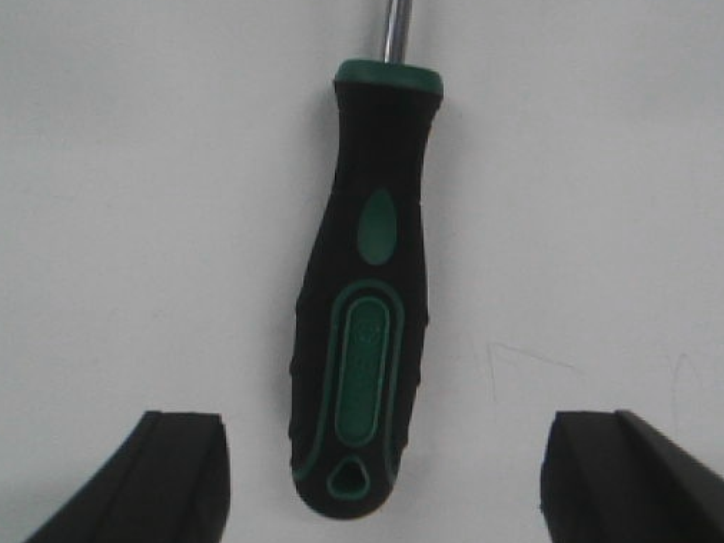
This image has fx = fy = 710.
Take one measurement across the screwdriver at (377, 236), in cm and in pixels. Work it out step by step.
Real span ≈ 2.9 cm
Edge pixels: (317, 231), (423, 241)
Span in pixels = √((423 − 317)² + (241 − 231)²) = 106 px
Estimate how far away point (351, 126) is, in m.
0.18
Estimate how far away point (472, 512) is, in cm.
20.8
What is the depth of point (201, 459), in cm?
9.6
